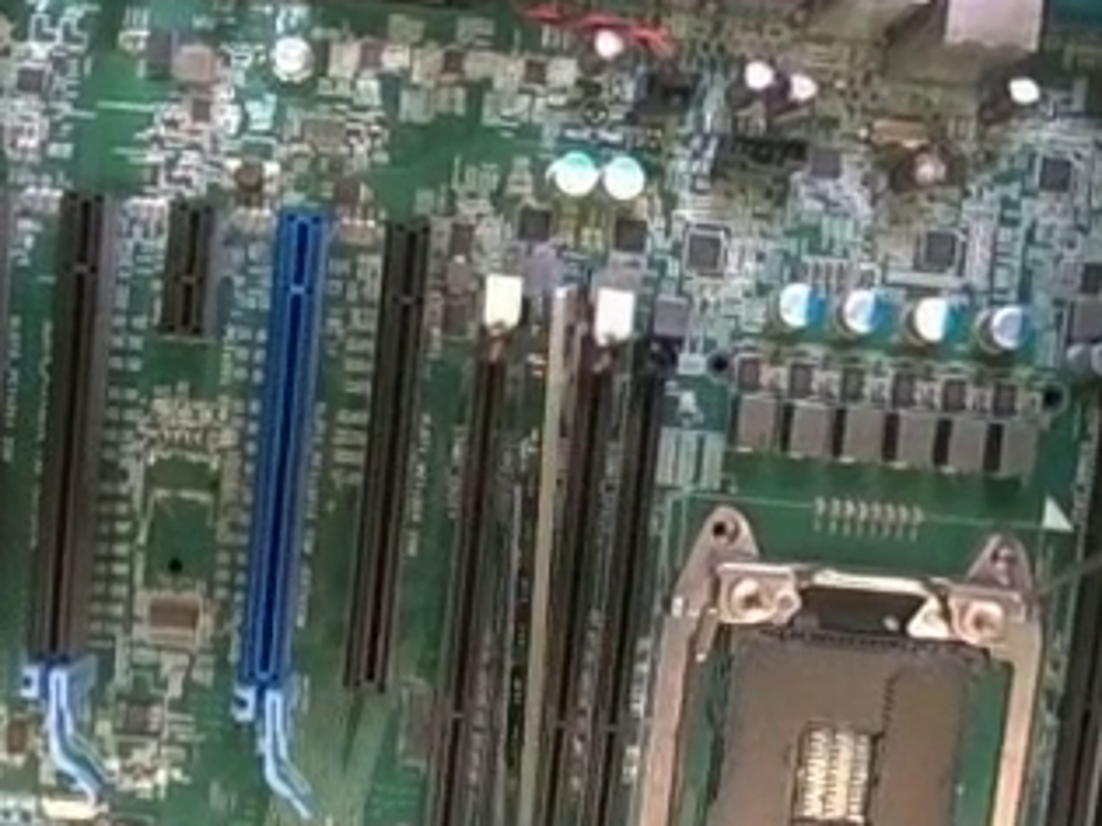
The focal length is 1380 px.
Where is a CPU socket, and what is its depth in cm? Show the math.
Location: (834, 771)
Opposite edges: (640, 764), (1019, 806)
Size in the image = sqrt((1019 - 640)**2 + (806 - 764)**2) = 381 px
True size ~ 7.8 cm
Depth = focal length * true size / size in the image = 1380 * 7.8 / 381 = 28.3 cm
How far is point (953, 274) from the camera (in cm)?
26.8
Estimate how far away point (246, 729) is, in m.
0.28
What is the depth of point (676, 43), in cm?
26.2
